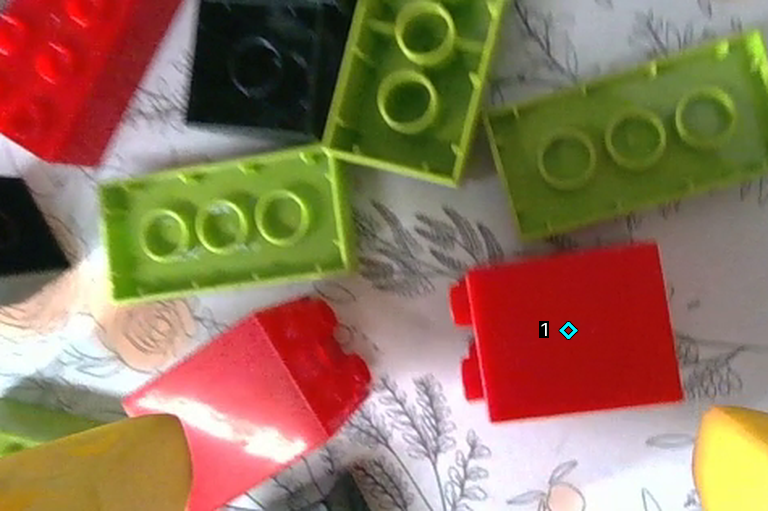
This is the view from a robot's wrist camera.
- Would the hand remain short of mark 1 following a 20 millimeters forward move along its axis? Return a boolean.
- true
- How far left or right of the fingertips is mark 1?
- right by 25 millimeters
